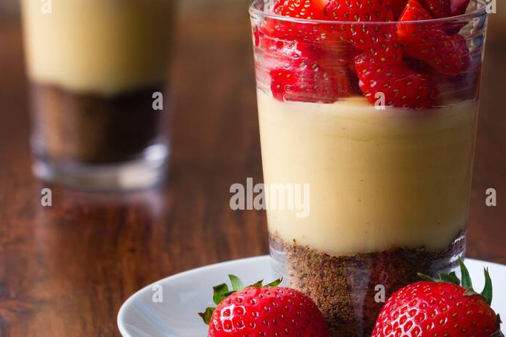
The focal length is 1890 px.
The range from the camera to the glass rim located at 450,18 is 21 in.
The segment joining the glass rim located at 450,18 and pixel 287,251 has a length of 3 in.
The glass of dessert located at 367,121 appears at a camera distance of 21 in.
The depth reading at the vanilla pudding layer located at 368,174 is 22 in.
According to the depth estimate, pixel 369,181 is 22 in from the camera.
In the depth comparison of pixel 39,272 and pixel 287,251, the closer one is pixel 287,251.
